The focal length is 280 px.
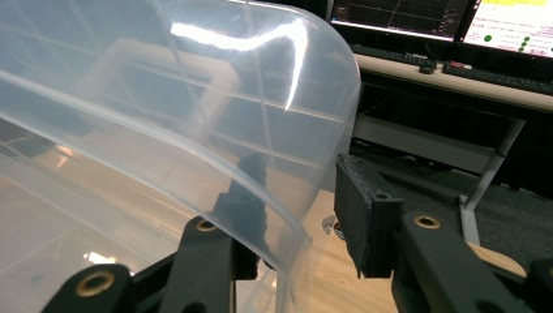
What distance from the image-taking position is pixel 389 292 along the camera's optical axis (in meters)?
0.351

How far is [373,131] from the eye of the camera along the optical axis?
1.693m

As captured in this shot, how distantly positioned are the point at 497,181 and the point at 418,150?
0.731 meters

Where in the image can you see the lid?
(162, 98)

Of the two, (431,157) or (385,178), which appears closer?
(431,157)

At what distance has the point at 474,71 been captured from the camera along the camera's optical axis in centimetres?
122.3

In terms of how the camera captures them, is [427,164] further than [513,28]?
Yes

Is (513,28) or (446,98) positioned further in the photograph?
(513,28)

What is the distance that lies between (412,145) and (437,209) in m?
0.388

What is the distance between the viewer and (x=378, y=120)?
1667 millimetres

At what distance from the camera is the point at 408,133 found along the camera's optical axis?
161.9 centimetres

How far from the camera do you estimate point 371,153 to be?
2094 mm

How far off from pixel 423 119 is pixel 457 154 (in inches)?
11.73

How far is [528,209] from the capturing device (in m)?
1.734

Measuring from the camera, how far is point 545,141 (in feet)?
5.483

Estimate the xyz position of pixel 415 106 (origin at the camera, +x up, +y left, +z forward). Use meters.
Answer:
(0.309, -0.858, 1.739)

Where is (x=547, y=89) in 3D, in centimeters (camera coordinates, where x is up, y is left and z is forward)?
(25.5, -103.0, 107.2)

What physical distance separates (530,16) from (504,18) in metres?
0.087
